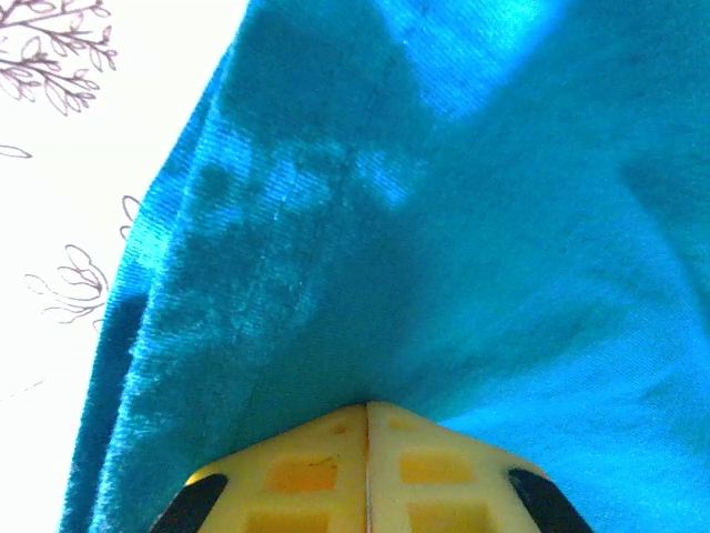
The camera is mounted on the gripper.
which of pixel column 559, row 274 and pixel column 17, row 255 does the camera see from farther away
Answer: Pixel column 559, row 274
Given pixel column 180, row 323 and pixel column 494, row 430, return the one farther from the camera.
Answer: Pixel column 494, row 430
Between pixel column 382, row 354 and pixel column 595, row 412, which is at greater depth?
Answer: Pixel column 595, row 412
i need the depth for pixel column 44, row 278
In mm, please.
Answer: ~67 mm
